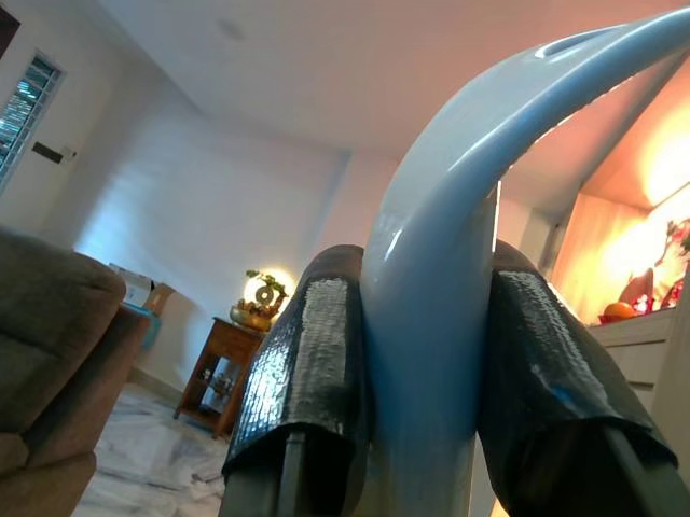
Which one is more distant from the lens: the spot at column 483, row 428 or the spot at column 653, row 359?
The spot at column 653, row 359

Quick sanity check: the spot at column 404, row 453 more than 2.3 inches out from the camera? Write 1 for yes and 0 for no.
1

Work out how far the spot at column 443, row 259 is from the camera's viewpoint.
2.5 inches

Tell me how far into the scene the spot at column 471, row 275 sits, measured from the camera.
2.5 inches

Estimate the distance that separates the spot at column 437, row 483 and the spot at column 471, row 275.
1.6 inches

Distance from camera to the spot at column 437, row 483: does it exceed 6.6 inches? Write 1 for yes and 0 for no.
0

